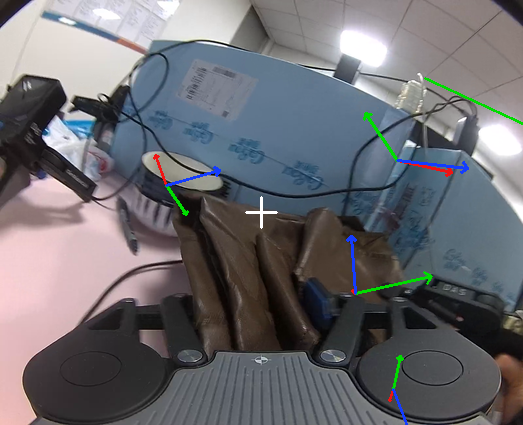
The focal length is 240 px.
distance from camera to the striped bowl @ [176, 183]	11.1 inches.
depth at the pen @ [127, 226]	10.8 inches.
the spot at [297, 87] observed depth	11.7 inches.
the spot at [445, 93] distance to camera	86.0 inches.
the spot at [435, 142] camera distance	12.0 inches.
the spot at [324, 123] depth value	11.6 inches.
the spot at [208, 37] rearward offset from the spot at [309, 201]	72.1 inches.
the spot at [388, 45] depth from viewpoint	79.1 inches.
